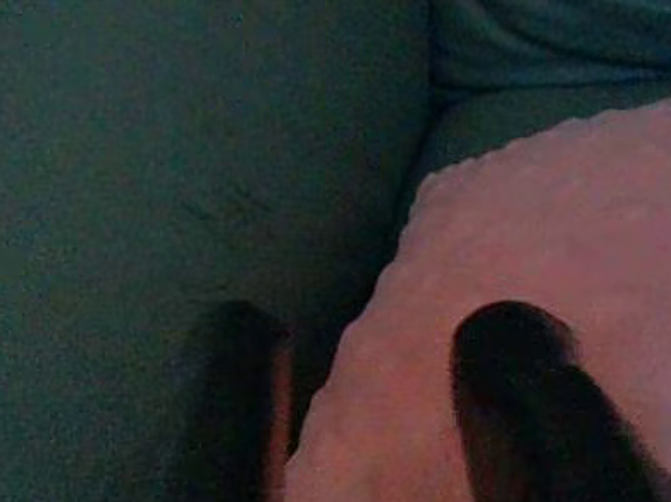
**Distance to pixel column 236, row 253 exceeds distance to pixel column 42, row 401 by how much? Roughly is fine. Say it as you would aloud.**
Six centimetres.

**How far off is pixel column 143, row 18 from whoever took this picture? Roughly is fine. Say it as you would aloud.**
Twenty-five centimetres.

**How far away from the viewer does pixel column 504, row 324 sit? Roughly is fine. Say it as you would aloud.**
Nine centimetres.

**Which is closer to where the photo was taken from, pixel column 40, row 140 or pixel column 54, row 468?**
Pixel column 54, row 468.

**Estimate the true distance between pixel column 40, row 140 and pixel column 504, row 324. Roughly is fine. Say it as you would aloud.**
Sixteen centimetres.

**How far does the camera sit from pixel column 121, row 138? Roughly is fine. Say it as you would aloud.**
Twenty-two centimetres.

